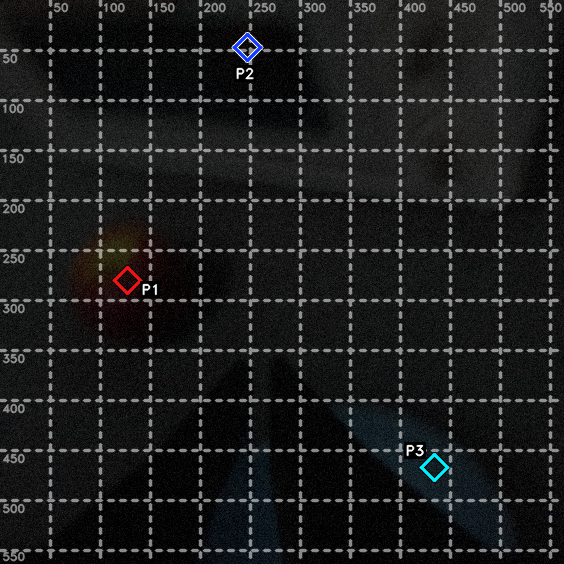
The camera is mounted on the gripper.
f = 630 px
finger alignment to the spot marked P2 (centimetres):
0.6 to the left, 3.9 up
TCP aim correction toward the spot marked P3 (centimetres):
7.7 to the right, 12.5 down
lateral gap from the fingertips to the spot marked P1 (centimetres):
7.6 to the left
